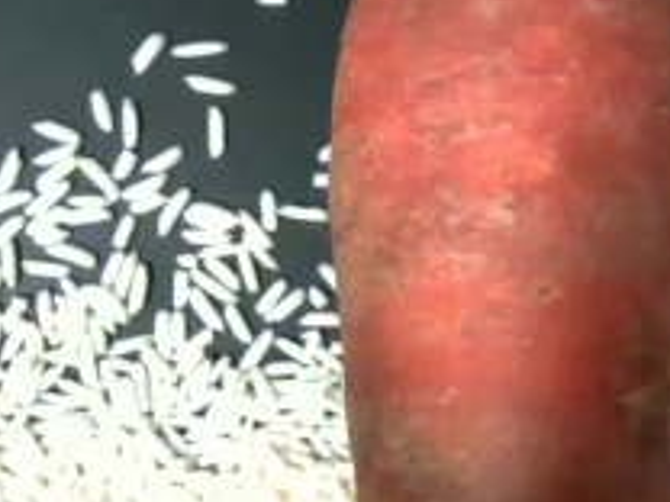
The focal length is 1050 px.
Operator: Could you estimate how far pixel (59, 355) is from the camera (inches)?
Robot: Depth: 6.1 inches.
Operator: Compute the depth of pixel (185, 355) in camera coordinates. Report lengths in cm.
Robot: Approximately 15.4 centimeters.
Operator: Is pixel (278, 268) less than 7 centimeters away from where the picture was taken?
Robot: no
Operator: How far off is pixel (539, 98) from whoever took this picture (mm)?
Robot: Approximately 72 millimeters.
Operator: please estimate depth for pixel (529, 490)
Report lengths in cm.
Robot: Roughly 7.0 centimeters from the viewpoint.
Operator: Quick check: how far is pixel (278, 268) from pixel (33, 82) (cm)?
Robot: They're about 4.1 centimeters apart.
